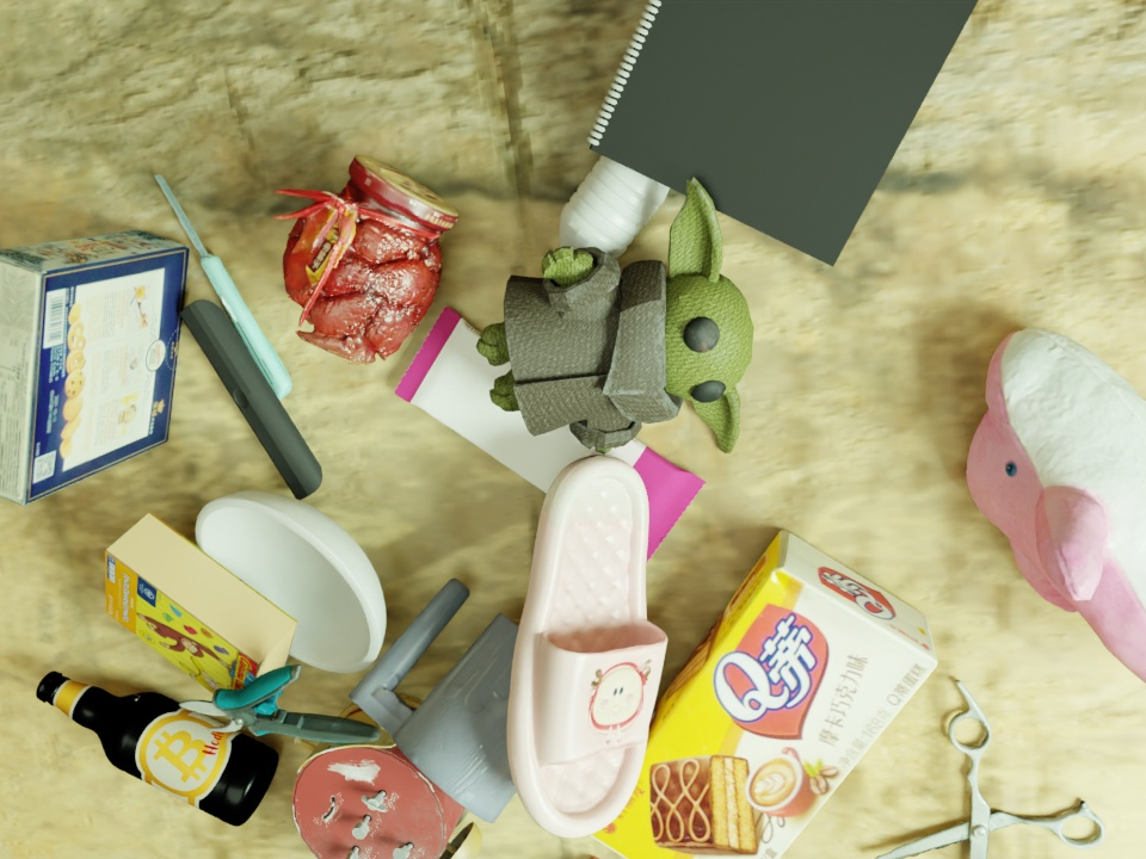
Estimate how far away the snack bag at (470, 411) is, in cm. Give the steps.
Edge pixels: (419, 348), (676, 521)
Real size ≈ 19.6 cm
Size in the image = √((676 − 419)² + (521 − 348)²) = 310 px
Focal length ≈ 1100 px
Distance from the camera = focal length × real size ÷ size in the image = 1100 × 19.6 ÷ 310 = 69.5 cm
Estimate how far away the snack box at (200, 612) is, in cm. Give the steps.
Edge pixels: (110, 544), (277, 668)
Real size ≈ 14.2 cm
Size in the image = √((277 − 110)² + (668 − 544)²) = 208 px
Distance from the camera = focal length × real size ÷ size in the image = 1100 × 14.2 ÷ 208 = 75.1 cm
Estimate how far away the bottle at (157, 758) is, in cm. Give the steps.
Edge pixels: (40, 681), (265, 793)
Real size ≈ 18.5 cm
Size in the image = √((265 − 40)² + (793 − 681)²) = 251 px
Distance from the camera = focal length × real size ÷ size in the image = 1100 × 18.5 ÷ 251 = 81.1 cm
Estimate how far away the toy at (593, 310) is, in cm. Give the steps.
Edge pixels: (480, 335), (752, 335)
Real size ≈ 15.5 cm
Size in the image = 752 − 480 = 272 px
Distance from the camera = focal length × real size ÷ size in the image = 1100 × 15.5 ÷ 272 = 62.7 cm
